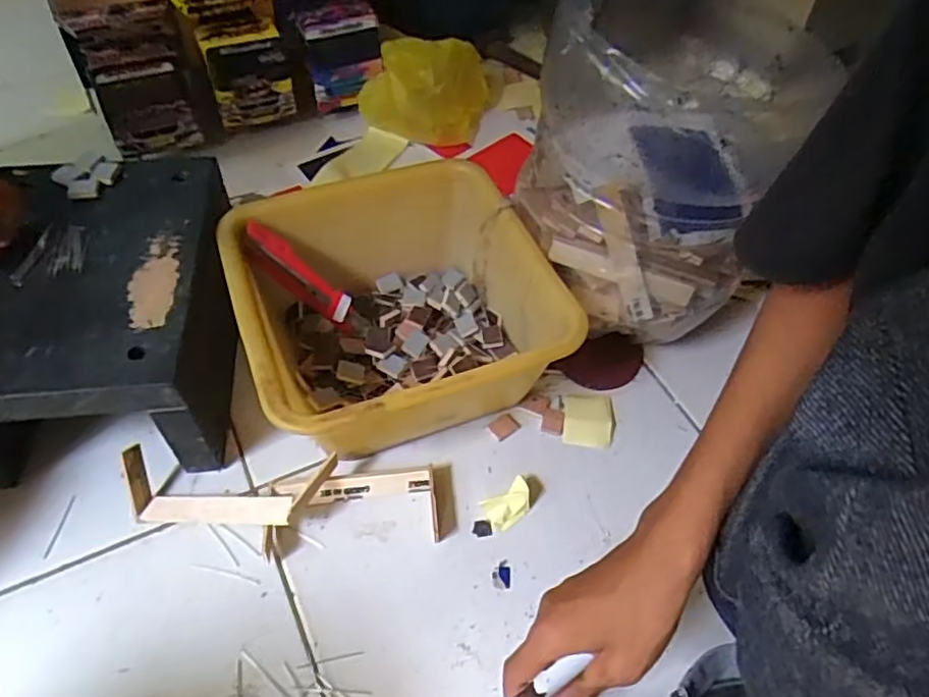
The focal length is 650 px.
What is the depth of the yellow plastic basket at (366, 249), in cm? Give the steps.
Edges: (254, 386), (577, 300)
Physical size ≈ 32.1 cm
Size in the image = √((577 − 254)² + (386 − 300)²) = 334 px
Distance from the camera = focal length × physical size ÷ size in the image = 650 × 32.1 ÷ 334 = 62.5 cm
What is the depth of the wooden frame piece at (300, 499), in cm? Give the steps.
Edges: (129, 497), (439, 513)
Physical size ≈ 26.1 cm
Size in the image = √((439 − 129)² + (513 − 497)²) = 310 px
Distance from the camera = focal length × physical size ÷ size in the image = 650 × 26.1 ÷ 310 = 54.7 cm
